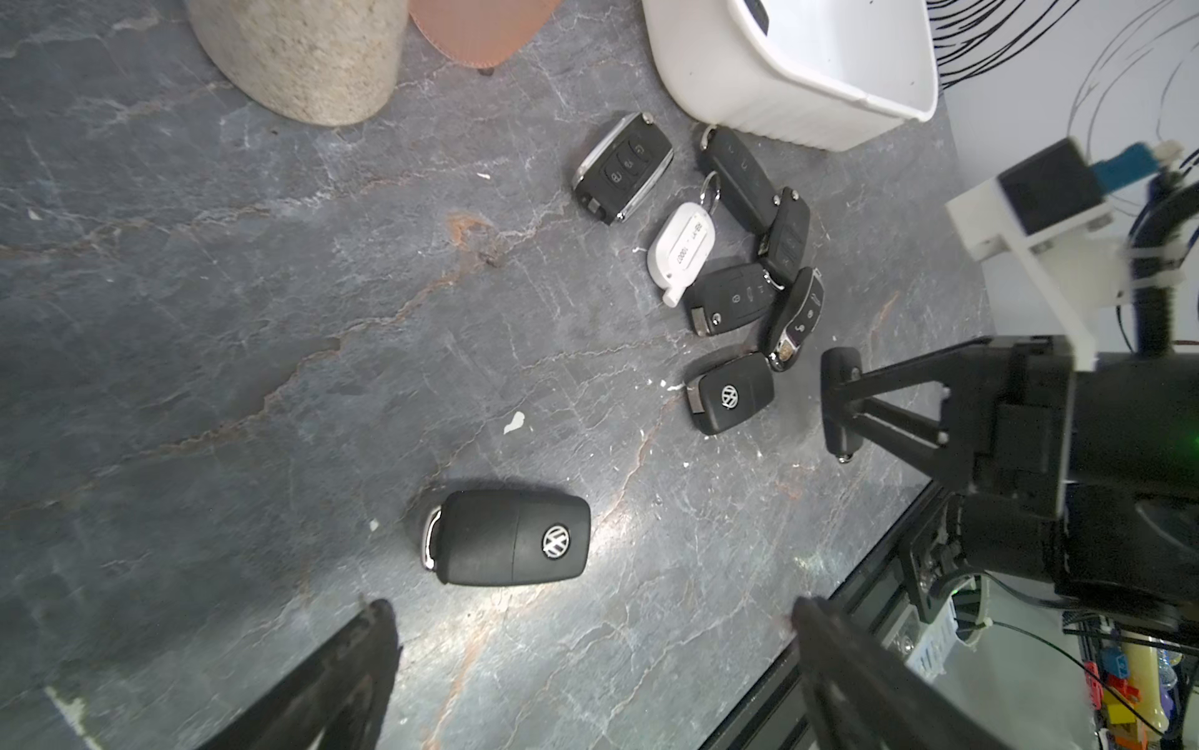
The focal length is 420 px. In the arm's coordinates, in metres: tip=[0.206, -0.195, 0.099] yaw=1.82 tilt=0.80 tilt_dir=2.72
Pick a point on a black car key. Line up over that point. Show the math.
Black car key: pixel (501, 537)
Spot straight below the gripper: (485, 544)
Gap right in the picture: about 0.006 m
Gap up in the picture: about 0.002 m
Picture right, in the arm's axes = (cos(yaw), sin(yaw)) = (cos(1.82), sin(1.82)) = (-0.247, 0.969)
Picture up, in the arm's axes = (-sin(yaw), cos(yaw)) = (-0.969, -0.247)
Move = gap right * picture right + gap up * picture up = 0.006 * (-0.247, 0.969) + 0.002 * (-0.969, -0.247) = (-0.003, 0.005) m
Target = tip + move = (0.206, -0.195) + (-0.003, 0.005) = (0.203, -0.190) m
Distance to move = sqrt((-0.003)^2 + 0.005^2) = 0.006 m
Lined up before moving (within 0.02 m)? 0.006 < 0.02, so yes
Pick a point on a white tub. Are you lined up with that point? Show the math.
White tub: pixel (822, 82)
Spot straight below the gripper: (485, 544)
Gap right in the picture: about 0.159 m
Gap up in the picture: about 0.213 m
Picture right, in the arm's axes = (cos(yaw), sin(yaw)) = (cos(1.82), sin(1.82)) = (-0.247, 0.969)
Picture up, in the arm's axes = (-sin(yaw), cos(yaw)) = (-0.969, -0.247)
Move = gap right * picture right + gap up * picture up = 0.159 * (-0.247, 0.969) + 0.213 * (-0.969, -0.247) = (-0.246, 0.101) m
Target = tip + move = (0.206, -0.195) + (-0.246, 0.101) = (-0.040, -0.094) m
Distance to move = sqrt((-0.246)^2 + 0.101^2) = 0.266 m
Lined up (within 0.02 m)? 0.266 >= 0.02, so no
